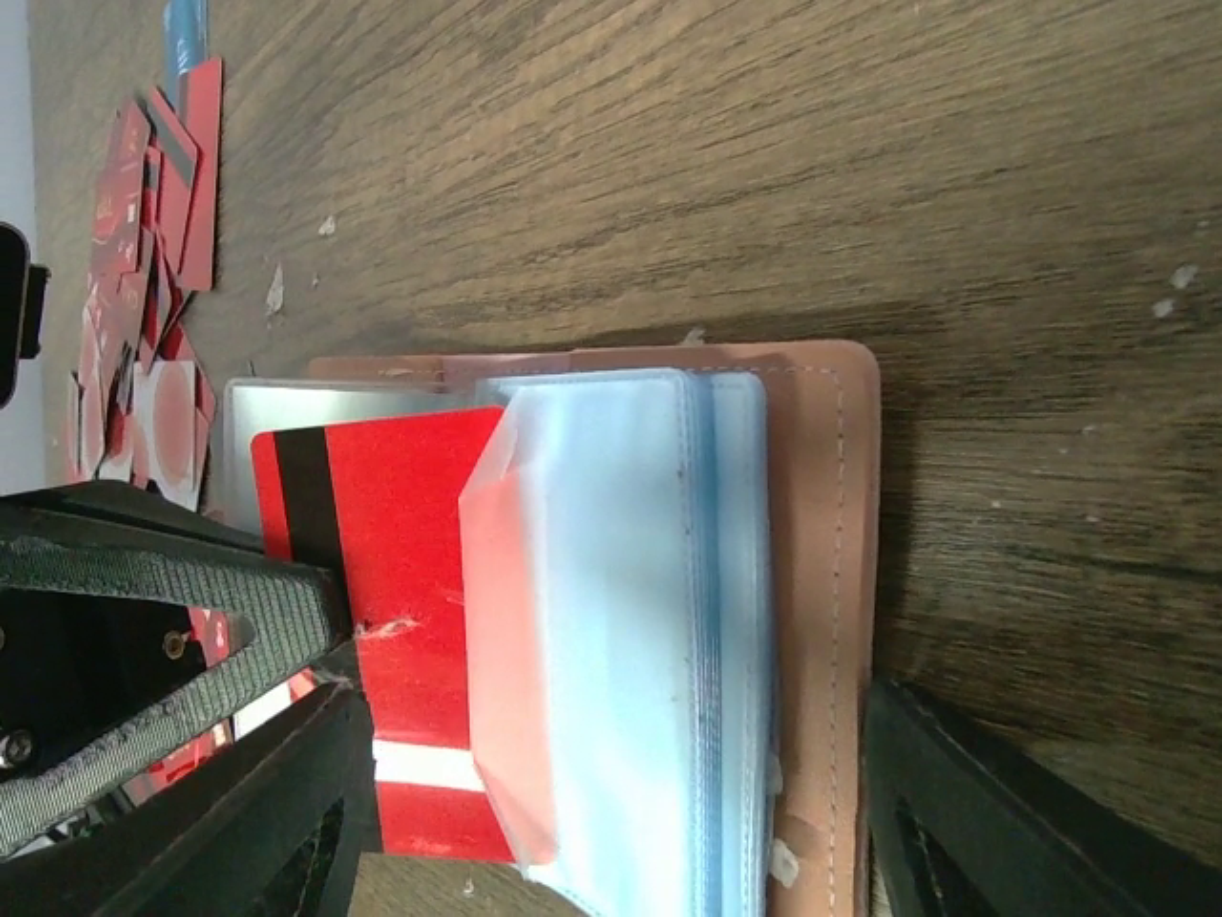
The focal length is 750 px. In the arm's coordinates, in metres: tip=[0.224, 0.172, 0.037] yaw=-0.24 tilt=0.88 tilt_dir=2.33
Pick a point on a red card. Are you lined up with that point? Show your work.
Red card: at (384, 554)
Where the gripper would land if lowered straight down: (680, 705)
Error right in the image ≈ -0.062 m
Error up in the image ≈ 0.016 m
Image right, in the arm's axes = (cos(yaw), sin(yaw)) = (cos(-0.24), sin(-0.24)) = (0.971, -0.238)
Image up, in the arm's axes = (-sin(yaw), cos(yaw)) = (0.238, 0.971)
Move = error right × image right + error up × image up = -0.062 × (0.971, -0.238) + 0.016 × (0.238, 0.971) = (-0.056, 0.030) m
Goal = tip + move = (0.224, 0.172) + (-0.056, 0.030) = (0.168, 0.202) m
Length of the move = √((-0.056)² + 0.030²) = 0.064 m
Lined up (within 0.02 m)? 0.064 ≥ 0.02, so no
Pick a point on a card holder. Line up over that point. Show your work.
Card holder: at (831, 575)
Where the gripper would land if lowered straight down: (680, 705)
Error right in the image ≈ 0.018 m
Error up in the image ≈ 0.019 m
Image right, in the arm's axes = (cos(yaw), sin(yaw)) = (cos(-0.24), sin(-0.24)) = (0.971, -0.238)
Image up, in the arm's axes = (-sin(yaw), cos(yaw)) = (0.238, 0.971)
Move = error right × image right + error up × image up = 0.018 × (0.971, -0.238) + 0.019 × (0.238, 0.971) = (0.022, 0.014) m
Goal = tip + move = (0.224, 0.172) + (0.022, 0.014) = (0.246, 0.186) m
Length of the move = √(0.022² + 0.014²) = 0.026 m
Lined up already (within 0.02 m)? 0.026 ≥ 0.02, so no
